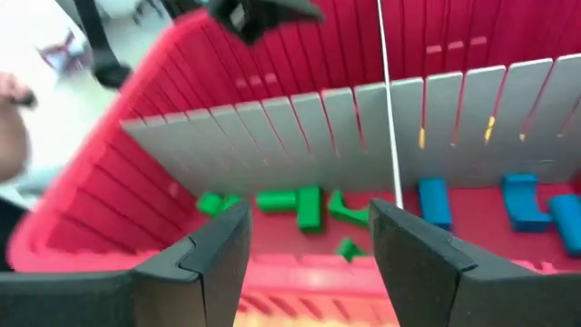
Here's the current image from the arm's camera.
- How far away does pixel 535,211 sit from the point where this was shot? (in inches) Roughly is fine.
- 12in.
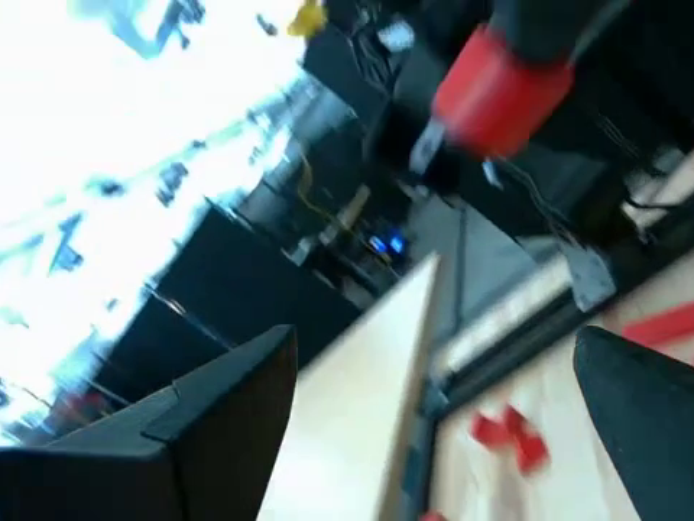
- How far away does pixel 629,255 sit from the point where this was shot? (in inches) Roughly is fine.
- 20in.
